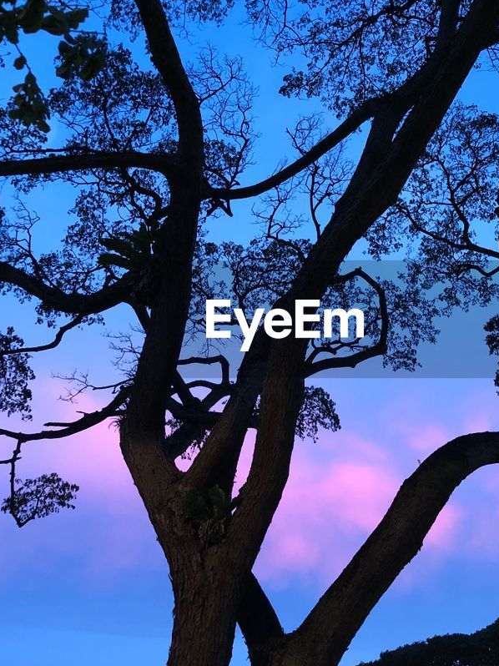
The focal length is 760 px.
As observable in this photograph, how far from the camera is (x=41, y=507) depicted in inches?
347

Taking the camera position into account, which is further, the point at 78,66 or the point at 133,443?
the point at 133,443

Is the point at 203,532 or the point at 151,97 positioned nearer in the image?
the point at 203,532

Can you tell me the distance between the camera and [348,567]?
4.40m

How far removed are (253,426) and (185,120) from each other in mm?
2567

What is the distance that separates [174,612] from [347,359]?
2.96 m

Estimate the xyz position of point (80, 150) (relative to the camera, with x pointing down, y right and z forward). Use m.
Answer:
(-1.95, -1.80, 8.13)

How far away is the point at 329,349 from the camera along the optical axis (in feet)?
25.5

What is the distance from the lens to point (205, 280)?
981 centimetres

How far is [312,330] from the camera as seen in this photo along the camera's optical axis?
16.8 feet

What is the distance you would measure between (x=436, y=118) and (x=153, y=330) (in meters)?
2.56

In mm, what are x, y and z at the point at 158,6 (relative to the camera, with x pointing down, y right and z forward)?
(-2397, -662, 5546)

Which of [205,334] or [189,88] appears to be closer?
[189,88]

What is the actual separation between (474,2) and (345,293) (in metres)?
5.76

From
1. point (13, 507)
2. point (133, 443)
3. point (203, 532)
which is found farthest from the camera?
point (13, 507)

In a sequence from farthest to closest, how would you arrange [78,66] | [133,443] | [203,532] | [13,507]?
[13,507] > [133,443] > [203,532] > [78,66]

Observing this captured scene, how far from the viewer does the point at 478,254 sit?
8705 mm

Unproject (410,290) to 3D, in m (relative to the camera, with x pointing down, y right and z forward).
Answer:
(-0.54, 2.06, 9.56)

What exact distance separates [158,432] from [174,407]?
1.21 meters

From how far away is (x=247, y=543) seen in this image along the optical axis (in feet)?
14.4

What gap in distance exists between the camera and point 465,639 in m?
15.0

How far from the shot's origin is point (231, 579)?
14.2ft

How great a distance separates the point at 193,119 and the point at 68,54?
4.42 m
